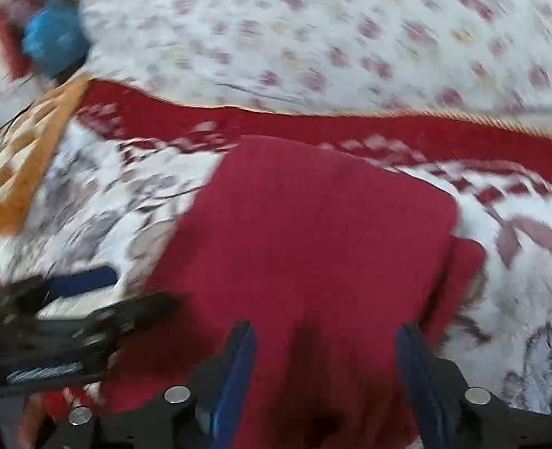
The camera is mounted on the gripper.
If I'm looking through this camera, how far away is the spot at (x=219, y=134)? 490mm
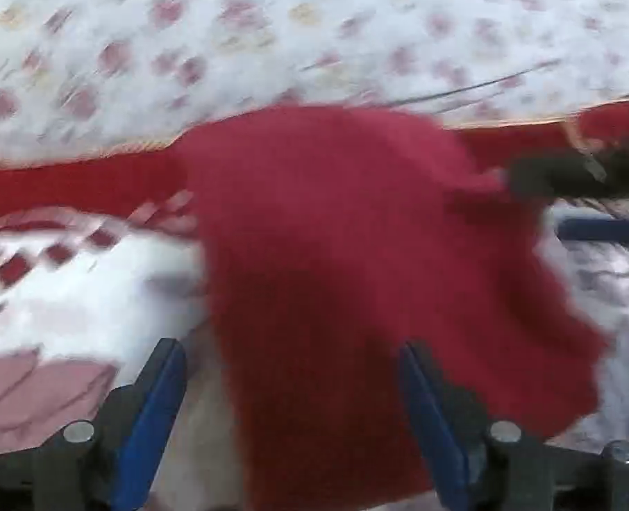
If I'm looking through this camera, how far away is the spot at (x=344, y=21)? 341mm
